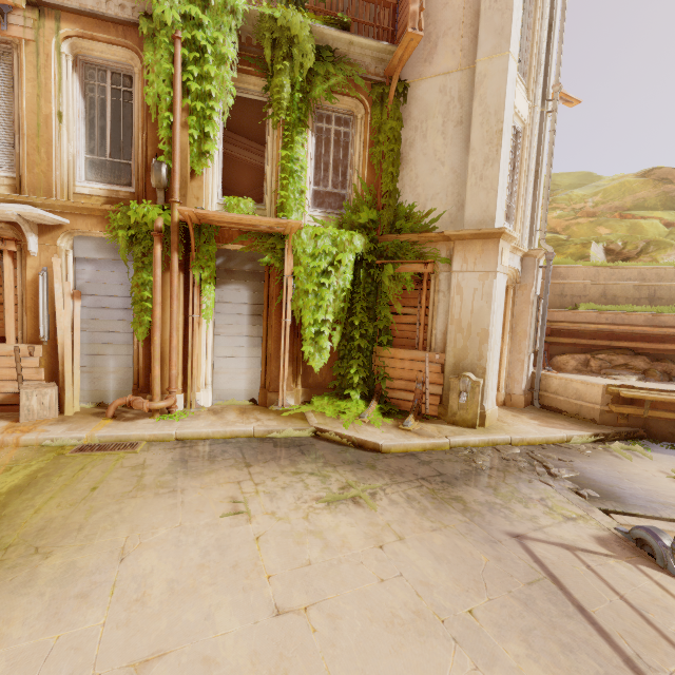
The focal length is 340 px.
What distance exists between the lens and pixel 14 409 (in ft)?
23.8

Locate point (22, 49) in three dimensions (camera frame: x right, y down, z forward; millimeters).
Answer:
(-6399, -5863, 6859)

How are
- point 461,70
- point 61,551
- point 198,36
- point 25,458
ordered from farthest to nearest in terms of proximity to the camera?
point 461,70
point 198,36
point 25,458
point 61,551

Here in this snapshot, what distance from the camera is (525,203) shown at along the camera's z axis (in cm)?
943

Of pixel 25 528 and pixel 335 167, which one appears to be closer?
pixel 25 528

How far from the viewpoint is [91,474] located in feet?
17.0

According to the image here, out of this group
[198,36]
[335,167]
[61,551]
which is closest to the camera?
[61,551]

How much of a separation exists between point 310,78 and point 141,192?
4.84m

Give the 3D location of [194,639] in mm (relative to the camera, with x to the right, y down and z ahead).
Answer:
(-1147, 2425, 2709)

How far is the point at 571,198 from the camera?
71.2 ft

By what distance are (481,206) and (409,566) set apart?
7394mm

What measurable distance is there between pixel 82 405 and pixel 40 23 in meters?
8.04

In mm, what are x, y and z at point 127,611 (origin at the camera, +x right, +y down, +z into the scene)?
(-1825, 2374, 2928)

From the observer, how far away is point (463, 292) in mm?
7961

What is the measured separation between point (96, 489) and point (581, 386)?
10749 millimetres

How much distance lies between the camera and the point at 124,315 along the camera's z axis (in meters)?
7.91

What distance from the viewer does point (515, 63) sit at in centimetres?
771

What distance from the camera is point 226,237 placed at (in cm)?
808

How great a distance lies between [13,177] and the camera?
7.19m

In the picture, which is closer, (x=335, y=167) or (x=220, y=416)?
(x=220, y=416)

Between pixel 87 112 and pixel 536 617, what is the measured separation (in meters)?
11.6

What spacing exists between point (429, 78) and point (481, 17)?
148cm
